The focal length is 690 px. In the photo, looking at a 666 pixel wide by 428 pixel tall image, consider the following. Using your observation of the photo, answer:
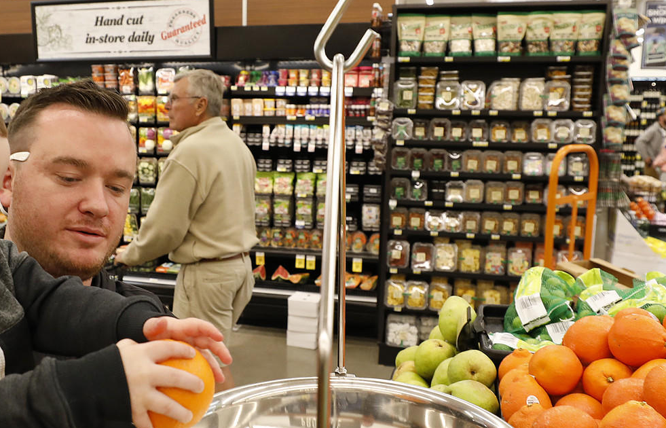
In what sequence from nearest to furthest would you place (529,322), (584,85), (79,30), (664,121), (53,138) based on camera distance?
(53,138), (529,322), (584,85), (79,30), (664,121)

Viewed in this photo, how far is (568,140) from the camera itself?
5.28 meters

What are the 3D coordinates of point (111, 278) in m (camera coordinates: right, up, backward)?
(-0.58, -0.17, -1.72)

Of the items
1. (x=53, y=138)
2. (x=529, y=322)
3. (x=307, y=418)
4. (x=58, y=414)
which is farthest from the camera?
(x=529, y=322)

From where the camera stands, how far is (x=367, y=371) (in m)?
5.36

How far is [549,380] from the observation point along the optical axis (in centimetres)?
146

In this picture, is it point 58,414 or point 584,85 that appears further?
point 584,85

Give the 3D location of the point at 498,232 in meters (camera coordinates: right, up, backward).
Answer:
(1.23, -0.16, -5.45)

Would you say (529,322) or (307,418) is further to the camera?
(529,322)

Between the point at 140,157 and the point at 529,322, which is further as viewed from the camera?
the point at 140,157

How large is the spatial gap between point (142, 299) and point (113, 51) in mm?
5566

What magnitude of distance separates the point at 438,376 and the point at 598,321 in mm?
501

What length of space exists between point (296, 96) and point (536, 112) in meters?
1.96

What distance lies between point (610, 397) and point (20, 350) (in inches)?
40.8

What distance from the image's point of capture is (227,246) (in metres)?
4.08

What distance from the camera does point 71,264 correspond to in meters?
1.43

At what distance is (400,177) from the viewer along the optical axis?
545 cm

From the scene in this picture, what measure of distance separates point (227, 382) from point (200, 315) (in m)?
3.28

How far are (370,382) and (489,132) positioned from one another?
4.62 metres

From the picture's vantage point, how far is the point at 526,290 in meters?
2.12

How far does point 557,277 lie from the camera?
2.21 meters

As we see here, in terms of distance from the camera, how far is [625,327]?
1.45m

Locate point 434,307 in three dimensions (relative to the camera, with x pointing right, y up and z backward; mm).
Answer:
(781, -751, -5536)
